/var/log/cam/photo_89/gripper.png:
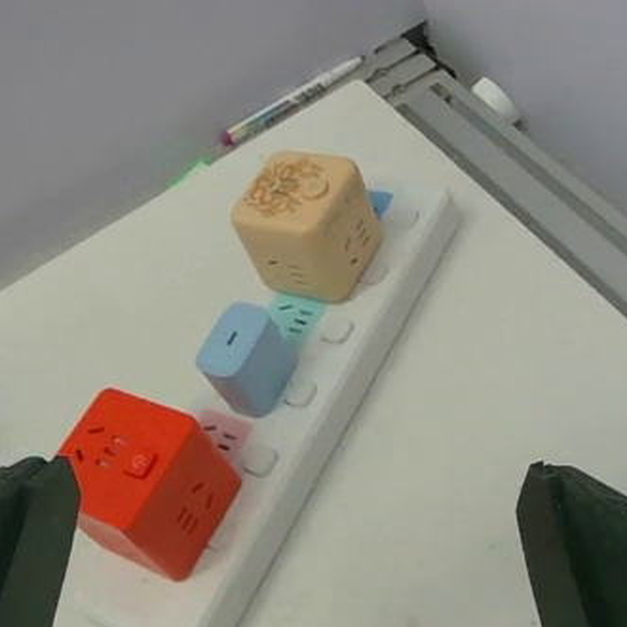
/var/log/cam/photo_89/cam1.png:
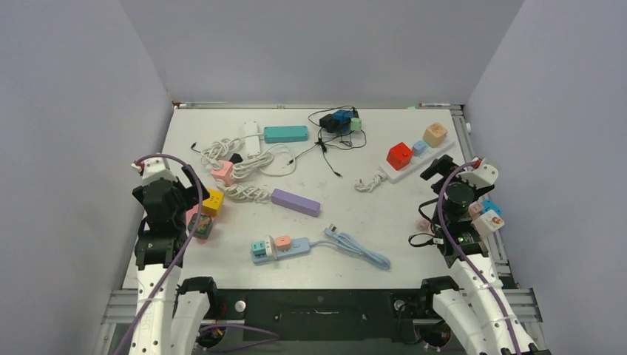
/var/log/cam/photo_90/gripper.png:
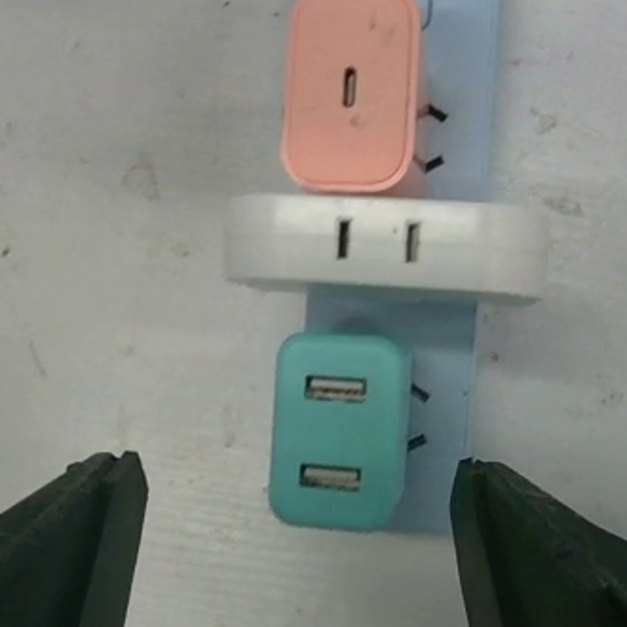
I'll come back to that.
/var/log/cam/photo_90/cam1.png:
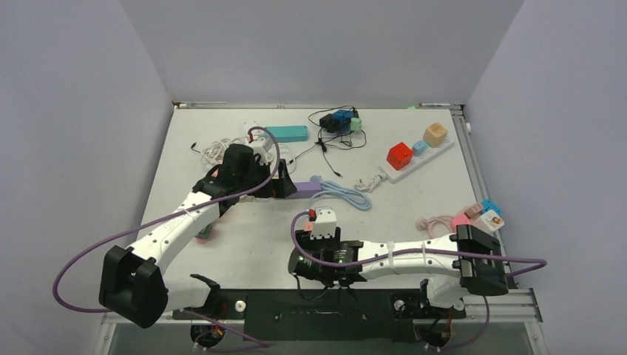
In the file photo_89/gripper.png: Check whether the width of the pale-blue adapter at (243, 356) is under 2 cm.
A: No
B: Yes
A
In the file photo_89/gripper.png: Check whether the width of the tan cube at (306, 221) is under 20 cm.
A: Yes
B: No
A
